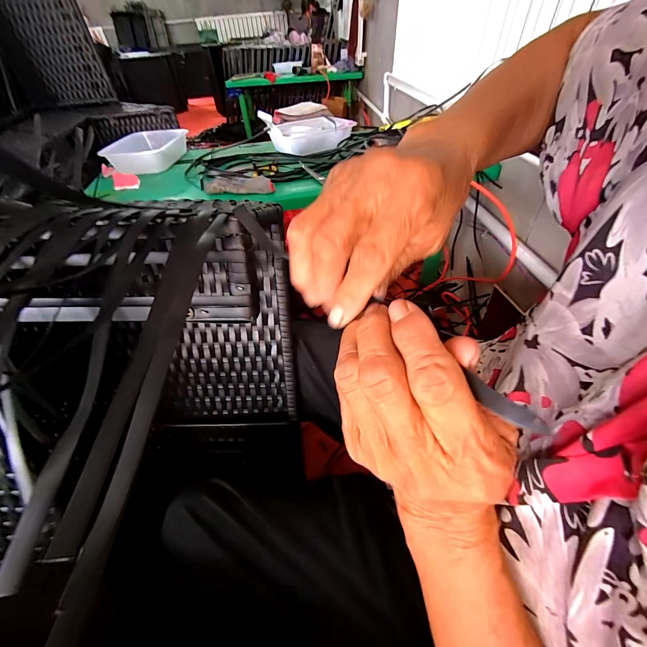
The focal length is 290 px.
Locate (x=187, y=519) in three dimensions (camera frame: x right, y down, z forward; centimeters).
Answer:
(-16.0, 23.1, 34.7)

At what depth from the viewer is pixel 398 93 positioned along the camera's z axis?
61.71 inches

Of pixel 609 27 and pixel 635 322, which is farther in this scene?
pixel 609 27

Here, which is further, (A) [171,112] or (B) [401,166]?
(A) [171,112]

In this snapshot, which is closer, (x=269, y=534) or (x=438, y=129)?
(x=438, y=129)

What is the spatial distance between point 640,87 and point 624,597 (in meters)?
0.28

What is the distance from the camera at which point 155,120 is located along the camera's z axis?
109.0cm

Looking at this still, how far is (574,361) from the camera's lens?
0.18 meters

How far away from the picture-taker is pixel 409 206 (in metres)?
0.14

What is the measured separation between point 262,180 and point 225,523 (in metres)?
0.79

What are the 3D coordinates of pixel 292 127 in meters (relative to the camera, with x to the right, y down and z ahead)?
(-0.112, -0.699, 1.052)

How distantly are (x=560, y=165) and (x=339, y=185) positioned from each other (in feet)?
0.72

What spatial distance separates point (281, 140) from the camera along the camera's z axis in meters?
1.00

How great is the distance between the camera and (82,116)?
1005 mm

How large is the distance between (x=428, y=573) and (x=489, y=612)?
31 mm

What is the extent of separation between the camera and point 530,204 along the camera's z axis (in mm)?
728

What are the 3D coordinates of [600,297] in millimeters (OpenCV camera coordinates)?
(165, -16, 175)

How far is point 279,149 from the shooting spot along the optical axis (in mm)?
1048

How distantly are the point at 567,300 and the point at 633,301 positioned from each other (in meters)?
0.03

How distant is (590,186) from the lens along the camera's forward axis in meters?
0.21

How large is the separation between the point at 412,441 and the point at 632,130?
0.788ft

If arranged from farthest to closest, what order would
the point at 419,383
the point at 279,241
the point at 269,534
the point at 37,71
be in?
the point at 37,71 → the point at 279,241 → the point at 269,534 → the point at 419,383

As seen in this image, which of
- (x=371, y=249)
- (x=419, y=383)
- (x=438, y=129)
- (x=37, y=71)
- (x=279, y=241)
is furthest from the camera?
(x=37, y=71)
